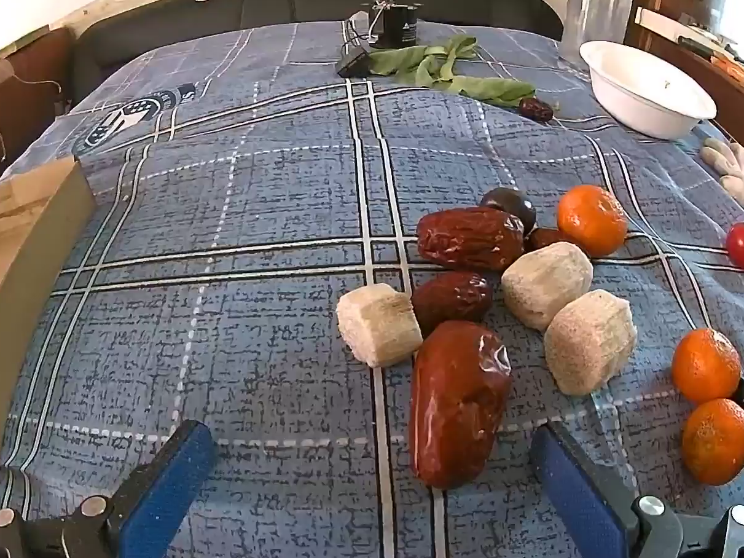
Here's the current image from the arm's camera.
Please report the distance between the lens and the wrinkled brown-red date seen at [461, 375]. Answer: 9.5 cm
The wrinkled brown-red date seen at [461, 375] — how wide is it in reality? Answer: 2.5 cm
